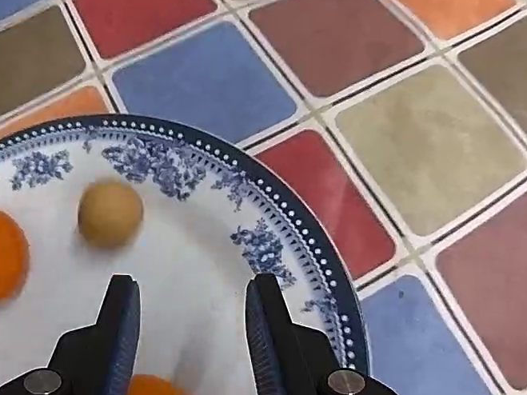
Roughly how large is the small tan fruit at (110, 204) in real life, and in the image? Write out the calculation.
Real size ≈ 2.7 cm
Endpoints: (110, 179), (110, 249)
Size in pixels = 249 - 179 = 70 px
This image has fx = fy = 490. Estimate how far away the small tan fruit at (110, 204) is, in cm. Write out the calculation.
Depth = focal length * real size / size in pixels = 490 * 2.7 / 70 = 18.9 cm
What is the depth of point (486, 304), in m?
0.159
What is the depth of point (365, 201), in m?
0.188
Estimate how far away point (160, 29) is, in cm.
25.2
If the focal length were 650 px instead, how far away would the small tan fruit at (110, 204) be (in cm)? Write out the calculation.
Depth = focal length * real size / size in pixels = 650 * 2.7 / 70 = 25.1 cm
